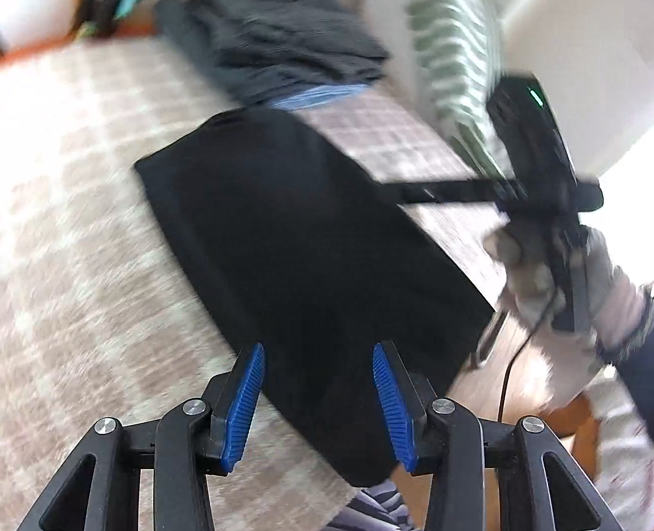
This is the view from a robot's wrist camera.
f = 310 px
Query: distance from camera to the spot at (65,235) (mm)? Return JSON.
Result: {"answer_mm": 154}
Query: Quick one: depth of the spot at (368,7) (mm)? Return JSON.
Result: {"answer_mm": 496}
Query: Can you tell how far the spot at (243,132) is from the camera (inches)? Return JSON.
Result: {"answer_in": 9.4}
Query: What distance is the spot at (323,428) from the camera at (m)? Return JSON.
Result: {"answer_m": 0.173}
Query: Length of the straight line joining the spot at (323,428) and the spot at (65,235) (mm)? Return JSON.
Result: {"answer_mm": 212}
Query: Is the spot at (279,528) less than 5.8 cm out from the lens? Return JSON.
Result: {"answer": false}
